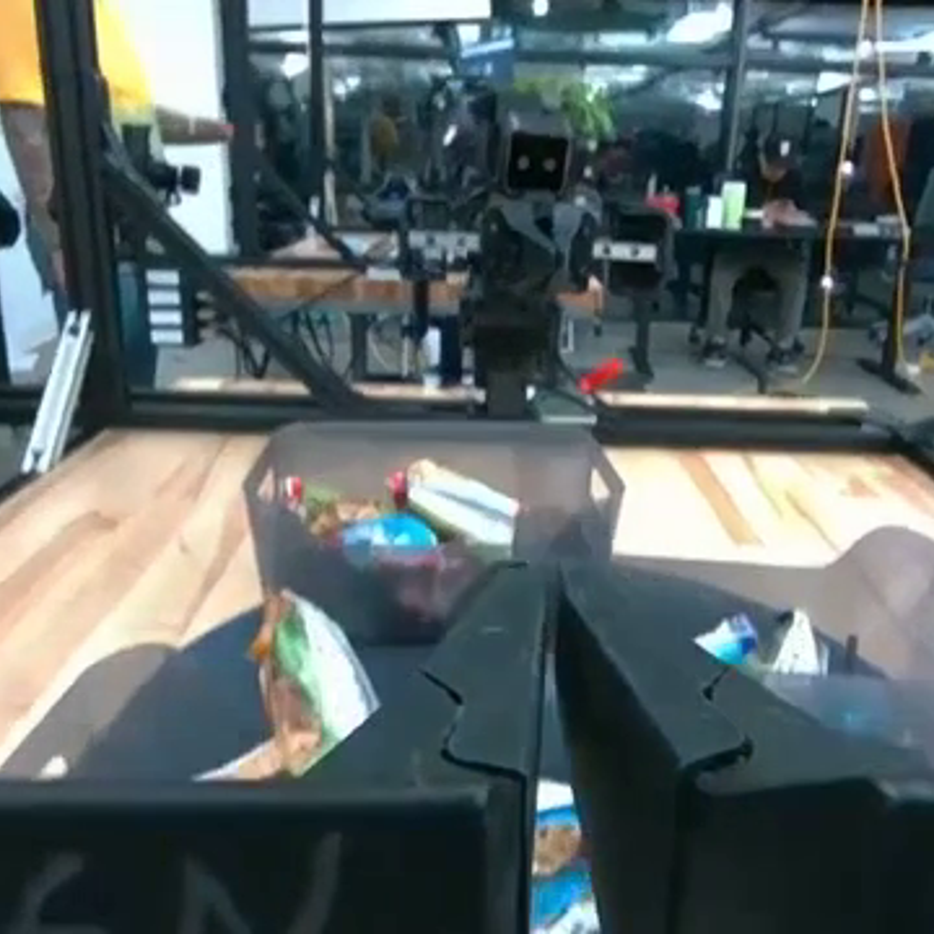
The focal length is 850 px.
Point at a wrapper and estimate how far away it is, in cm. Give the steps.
Position in the image: (312, 678)
Edge pixels: (263, 692), (357, 660)
Apparent size = √((357 - 263)² + (692 - 660)²) = 99 px
Actual size ≈ 3.2 cm
Depth = focal length · actual size / apparent size = 850 · 3.2 / 99 = 27.5 cm
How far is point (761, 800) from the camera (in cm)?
5.3
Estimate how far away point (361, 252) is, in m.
1.92
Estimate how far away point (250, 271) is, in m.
1.78
